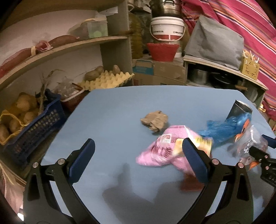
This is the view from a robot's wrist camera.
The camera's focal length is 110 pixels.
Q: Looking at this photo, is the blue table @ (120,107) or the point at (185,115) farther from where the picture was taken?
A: the blue table @ (120,107)
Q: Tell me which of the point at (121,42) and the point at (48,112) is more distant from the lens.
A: the point at (121,42)
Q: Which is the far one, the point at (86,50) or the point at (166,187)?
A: the point at (86,50)
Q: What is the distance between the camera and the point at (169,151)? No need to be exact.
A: 6 inches
